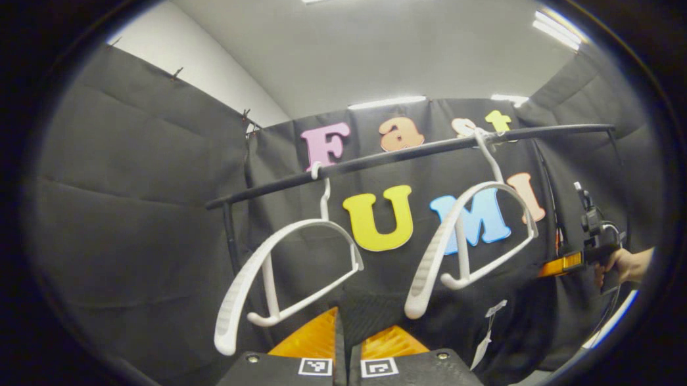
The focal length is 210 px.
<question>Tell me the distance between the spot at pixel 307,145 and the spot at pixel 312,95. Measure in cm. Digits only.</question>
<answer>190</answer>
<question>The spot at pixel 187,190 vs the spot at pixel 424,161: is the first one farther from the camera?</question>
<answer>No</answer>
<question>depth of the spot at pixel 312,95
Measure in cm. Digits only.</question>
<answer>260</answer>
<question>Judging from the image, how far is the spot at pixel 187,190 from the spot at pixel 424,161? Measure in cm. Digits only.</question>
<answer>114</answer>
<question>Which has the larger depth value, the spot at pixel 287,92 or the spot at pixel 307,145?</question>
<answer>spot at pixel 287,92</answer>
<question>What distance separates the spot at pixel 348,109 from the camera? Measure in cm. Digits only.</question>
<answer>124</answer>
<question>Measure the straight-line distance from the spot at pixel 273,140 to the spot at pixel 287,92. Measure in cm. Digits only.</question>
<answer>177</answer>
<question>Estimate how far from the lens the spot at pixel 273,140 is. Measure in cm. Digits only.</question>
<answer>121</answer>
